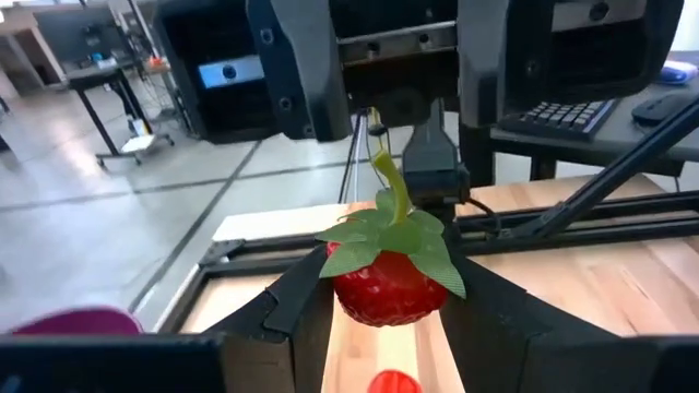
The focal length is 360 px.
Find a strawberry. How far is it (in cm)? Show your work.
Pixel: (387, 277)
Edge pixels: (347, 314), (421, 275)
Size in the image = √((421 − 347)² + (314 − 275)²) = 84 px
Real size ≈ 2.3 cm
Distance from the camera = focal length × real size ÷ size in the image = 360 × 2.3 ÷ 84 = 9.9 cm
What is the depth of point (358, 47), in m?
0.14
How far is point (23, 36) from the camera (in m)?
4.47
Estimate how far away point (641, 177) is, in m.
0.58
